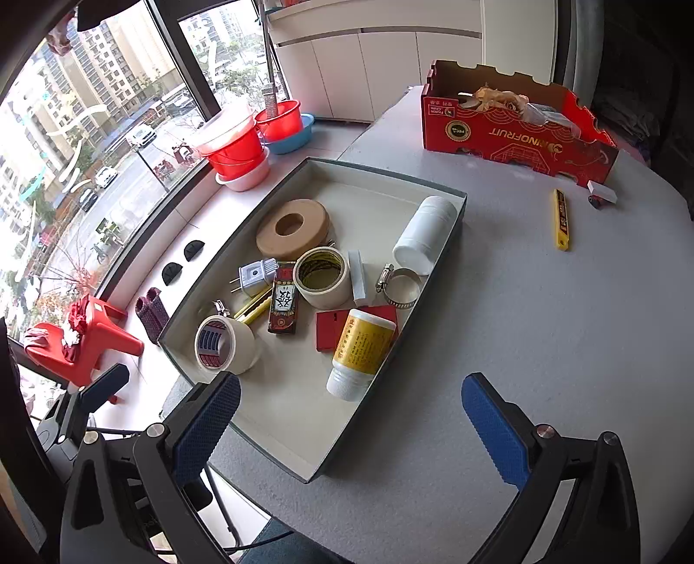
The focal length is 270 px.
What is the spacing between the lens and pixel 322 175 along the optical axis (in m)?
0.323

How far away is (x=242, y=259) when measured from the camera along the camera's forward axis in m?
0.283

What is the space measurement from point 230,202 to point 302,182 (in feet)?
3.802

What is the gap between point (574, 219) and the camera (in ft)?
0.779

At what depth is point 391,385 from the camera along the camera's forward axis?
20.4 cm

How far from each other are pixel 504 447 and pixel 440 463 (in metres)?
0.129

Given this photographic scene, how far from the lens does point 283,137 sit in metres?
1.279

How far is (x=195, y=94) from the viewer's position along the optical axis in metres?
0.946

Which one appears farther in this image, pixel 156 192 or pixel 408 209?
pixel 156 192

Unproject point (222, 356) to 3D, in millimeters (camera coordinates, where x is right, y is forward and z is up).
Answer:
(-122, 231, -57)

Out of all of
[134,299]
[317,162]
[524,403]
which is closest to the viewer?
[524,403]

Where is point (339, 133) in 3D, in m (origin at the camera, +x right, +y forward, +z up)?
(-0.064, 1.362, 0.953)

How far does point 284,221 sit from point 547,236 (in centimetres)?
30.0

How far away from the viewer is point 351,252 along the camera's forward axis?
23.4 cm

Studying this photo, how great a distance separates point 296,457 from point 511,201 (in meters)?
0.351

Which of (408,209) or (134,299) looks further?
(134,299)

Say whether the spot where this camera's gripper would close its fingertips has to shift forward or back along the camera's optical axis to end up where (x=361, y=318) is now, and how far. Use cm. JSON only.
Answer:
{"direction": "forward", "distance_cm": 4.8}

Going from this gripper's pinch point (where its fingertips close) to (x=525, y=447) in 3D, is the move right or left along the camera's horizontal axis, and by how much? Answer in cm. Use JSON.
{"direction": "right", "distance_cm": 5.0}

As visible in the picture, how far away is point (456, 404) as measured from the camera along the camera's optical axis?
18.6 cm

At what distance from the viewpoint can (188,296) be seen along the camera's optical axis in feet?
0.796

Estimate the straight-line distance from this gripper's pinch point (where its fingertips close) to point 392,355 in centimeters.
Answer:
7.0

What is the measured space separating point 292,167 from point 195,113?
70.0 centimetres

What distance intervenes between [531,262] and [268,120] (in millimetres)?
1453

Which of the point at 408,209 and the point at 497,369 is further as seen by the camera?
the point at 408,209

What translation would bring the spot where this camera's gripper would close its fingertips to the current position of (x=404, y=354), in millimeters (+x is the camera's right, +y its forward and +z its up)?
(44, 84, -11)

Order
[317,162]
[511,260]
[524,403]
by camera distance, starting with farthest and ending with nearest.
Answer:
[317,162]
[511,260]
[524,403]

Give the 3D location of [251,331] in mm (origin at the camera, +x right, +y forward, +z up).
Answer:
(-90, 233, -32)
